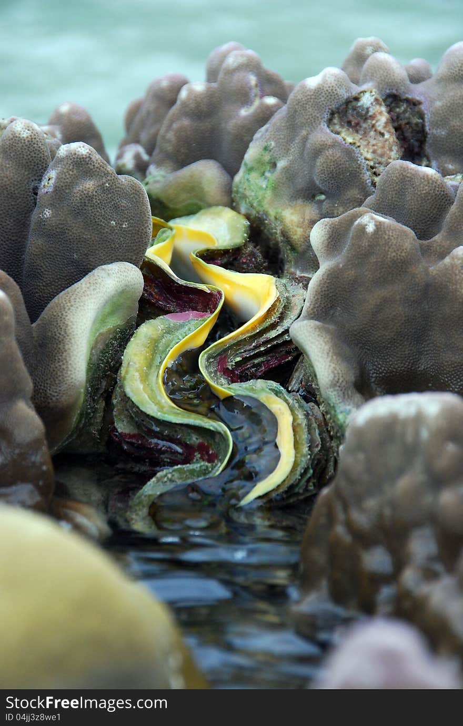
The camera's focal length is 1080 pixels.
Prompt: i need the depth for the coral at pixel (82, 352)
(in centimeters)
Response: about 36.7 centimetres

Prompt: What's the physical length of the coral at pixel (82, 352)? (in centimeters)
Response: about 6.8 centimetres

